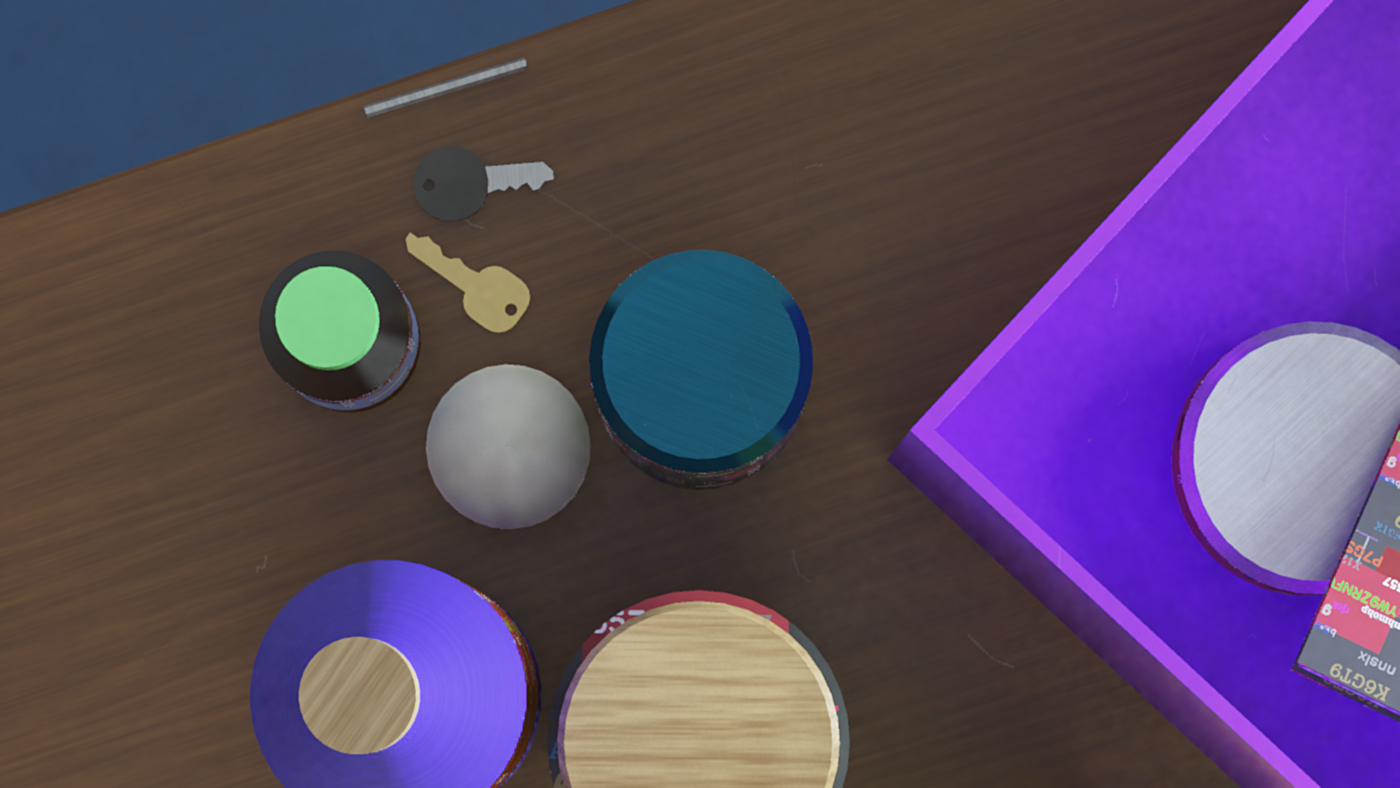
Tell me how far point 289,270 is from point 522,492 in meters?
0.100

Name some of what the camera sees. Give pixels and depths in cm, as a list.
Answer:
- key (476,286): 156.3 cm
- can (1286,450): 152.5 cm

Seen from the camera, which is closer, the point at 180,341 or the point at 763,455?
the point at 763,455

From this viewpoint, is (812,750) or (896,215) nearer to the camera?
(812,750)

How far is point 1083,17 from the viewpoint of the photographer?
1571 mm

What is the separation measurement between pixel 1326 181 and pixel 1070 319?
0.093m

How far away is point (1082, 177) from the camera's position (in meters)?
1.568

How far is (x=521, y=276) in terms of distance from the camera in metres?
1.566

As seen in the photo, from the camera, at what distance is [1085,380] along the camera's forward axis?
1.561 metres

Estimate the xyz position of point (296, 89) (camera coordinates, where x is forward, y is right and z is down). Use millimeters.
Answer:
(2396, -197, -149)

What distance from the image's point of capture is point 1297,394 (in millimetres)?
1526

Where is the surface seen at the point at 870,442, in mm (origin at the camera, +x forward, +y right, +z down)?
(1563, 54, 15)

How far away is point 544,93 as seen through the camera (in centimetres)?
157.0

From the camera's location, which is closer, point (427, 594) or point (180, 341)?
point (427, 594)

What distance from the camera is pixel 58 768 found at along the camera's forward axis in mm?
1556

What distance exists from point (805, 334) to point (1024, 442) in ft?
0.457

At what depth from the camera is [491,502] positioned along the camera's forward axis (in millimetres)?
1518

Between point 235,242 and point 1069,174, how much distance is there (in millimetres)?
267
